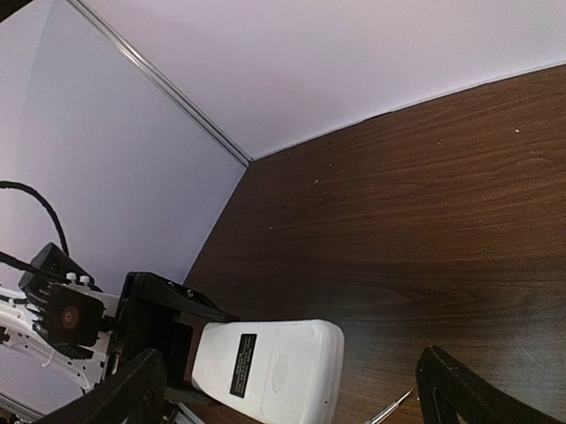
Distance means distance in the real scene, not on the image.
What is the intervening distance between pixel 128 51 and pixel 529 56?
3.396 ft

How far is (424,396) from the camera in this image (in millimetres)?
84

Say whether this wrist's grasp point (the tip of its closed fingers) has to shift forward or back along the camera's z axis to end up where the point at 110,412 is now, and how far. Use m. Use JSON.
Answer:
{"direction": "back", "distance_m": 0.036}

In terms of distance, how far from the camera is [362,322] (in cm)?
36.1

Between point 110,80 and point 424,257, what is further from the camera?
point 110,80

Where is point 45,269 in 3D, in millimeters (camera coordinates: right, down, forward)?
(-208, 51, 196)

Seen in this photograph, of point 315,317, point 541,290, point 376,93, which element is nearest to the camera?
point 541,290

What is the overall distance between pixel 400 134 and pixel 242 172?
1.957 ft

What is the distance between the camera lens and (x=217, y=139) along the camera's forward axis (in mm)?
960

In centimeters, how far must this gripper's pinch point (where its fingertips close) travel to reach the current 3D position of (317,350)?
2.0

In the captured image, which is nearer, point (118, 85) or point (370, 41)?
point (370, 41)

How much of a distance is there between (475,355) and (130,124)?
91.7 cm

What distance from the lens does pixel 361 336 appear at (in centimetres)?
34.8

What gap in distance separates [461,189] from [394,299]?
18.3 centimetres

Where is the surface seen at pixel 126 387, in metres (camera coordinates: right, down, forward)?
(-0.045, 0.050, 0.066)

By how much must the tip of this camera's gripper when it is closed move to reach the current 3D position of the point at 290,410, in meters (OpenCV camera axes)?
(0.000, 0.026, 0.010)

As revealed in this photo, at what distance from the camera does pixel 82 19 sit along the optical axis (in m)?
0.65

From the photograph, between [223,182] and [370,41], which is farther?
[223,182]

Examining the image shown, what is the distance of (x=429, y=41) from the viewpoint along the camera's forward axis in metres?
0.48

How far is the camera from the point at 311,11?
522 mm

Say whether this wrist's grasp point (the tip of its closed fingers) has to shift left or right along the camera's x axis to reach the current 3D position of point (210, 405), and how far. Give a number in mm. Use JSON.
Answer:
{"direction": "left", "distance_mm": 50}

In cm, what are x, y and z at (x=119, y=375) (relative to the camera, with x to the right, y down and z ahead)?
(-4.9, 4.8, 6.9)

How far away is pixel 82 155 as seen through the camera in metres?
0.66

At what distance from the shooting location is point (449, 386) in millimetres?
69

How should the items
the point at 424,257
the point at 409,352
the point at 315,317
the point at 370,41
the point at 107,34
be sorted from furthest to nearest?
the point at 107,34
the point at 370,41
the point at 315,317
the point at 424,257
the point at 409,352

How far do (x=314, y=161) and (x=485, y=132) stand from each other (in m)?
0.40

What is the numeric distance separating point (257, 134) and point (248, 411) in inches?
33.57
